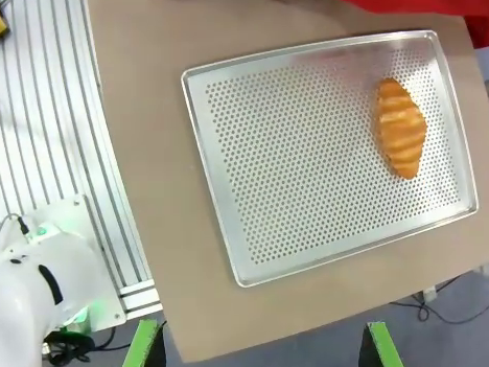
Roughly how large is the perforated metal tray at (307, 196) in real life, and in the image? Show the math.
Real size ~ 30.8 cm
Opposite edges: (307, 45), (360, 251)
Size in pixels = sqrt((360 - 307)**2 + (251 - 45)**2) = 213 px
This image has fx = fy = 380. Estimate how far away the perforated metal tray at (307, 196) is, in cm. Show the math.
Distance from the camera = focal length * real size / size in pixels = 380 * 30.8 / 213 = 54.9 cm
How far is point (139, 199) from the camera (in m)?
0.49
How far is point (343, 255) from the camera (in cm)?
52.9
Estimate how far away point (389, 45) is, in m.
0.52
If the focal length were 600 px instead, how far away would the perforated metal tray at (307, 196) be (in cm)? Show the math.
Distance from the camera = focal length * real size / size in pixels = 600 * 30.8 / 213 = 86.8 cm
